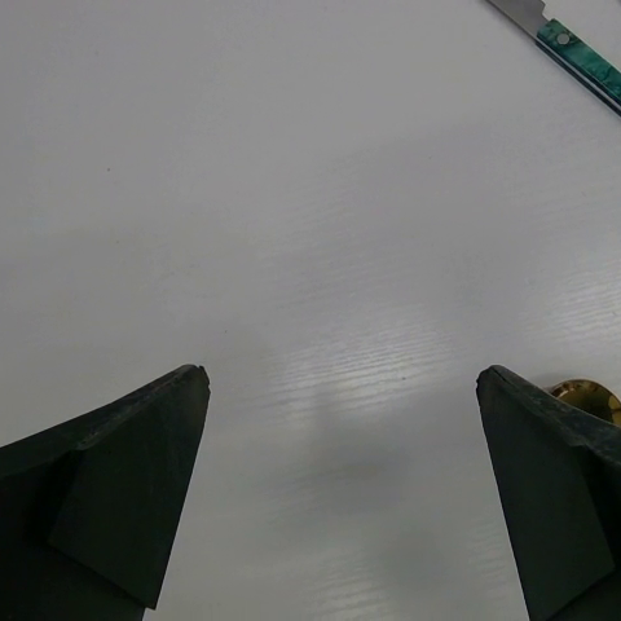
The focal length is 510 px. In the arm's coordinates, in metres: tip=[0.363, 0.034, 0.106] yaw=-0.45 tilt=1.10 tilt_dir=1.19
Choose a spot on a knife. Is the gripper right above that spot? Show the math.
Knife: at (560, 44)
Going straight down, the gripper lands at: (375, 391)
Error right in the image ≈ 0.096 m
Error up in the image ≈ 0.170 m
Image right, in the arm's axes = (cos(yaw), sin(yaw)) = (cos(-0.45), sin(-0.45)) = (0.900, -0.435)
Image up, in the arm's axes = (-sin(yaw), cos(yaw)) = (0.435, 0.900)
Move = error right * image right + error up * image up = 0.096 * (0.900, -0.435) + 0.170 * (0.435, 0.900) = (0.160, 0.111) m
Goal = tip + move = (0.363, 0.034) + (0.160, 0.111) = (0.523, 0.145) m
Length of the move = sqrt(0.160^2 + 0.111^2) = 0.195 m
Lined up (within 0.02 m)? 0.195 >= 0.02, so no
